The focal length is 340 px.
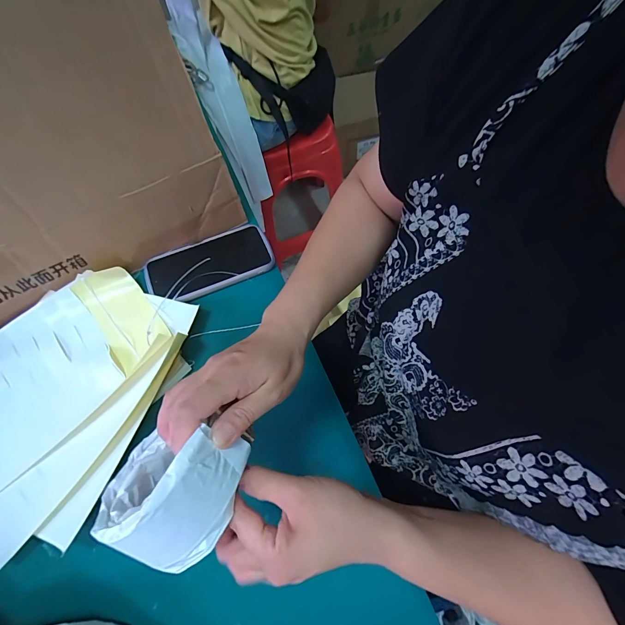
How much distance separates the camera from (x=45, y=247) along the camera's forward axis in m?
0.412

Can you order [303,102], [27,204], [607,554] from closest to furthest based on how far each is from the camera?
[607,554] < [27,204] < [303,102]

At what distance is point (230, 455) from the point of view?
0.240 meters

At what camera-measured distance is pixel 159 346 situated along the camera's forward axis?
0.398 metres

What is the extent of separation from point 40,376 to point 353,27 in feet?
4.188

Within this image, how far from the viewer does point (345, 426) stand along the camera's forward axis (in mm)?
375

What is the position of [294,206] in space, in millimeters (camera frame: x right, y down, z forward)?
(-84, -486, 1565)

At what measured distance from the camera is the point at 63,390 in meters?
0.407

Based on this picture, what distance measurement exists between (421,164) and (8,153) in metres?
0.403

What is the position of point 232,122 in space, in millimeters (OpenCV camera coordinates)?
(-199, -475, 851)

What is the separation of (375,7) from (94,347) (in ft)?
4.143

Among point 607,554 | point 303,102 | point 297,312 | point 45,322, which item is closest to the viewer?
point 607,554

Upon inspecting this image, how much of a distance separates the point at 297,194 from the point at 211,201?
1.142 metres

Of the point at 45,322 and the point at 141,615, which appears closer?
the point at 141,615

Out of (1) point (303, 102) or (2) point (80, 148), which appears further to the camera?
(1) point (303, 102)

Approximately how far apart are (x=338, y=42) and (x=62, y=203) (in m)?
1.098

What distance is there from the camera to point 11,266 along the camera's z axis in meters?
0.409

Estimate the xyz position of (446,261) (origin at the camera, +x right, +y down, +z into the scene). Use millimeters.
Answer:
(91, -35, 232)

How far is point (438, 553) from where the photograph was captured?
23.3cm

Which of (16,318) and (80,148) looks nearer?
(80,148)

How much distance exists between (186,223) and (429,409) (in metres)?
0.393

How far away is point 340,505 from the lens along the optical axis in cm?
23.1

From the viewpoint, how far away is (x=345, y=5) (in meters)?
1.020
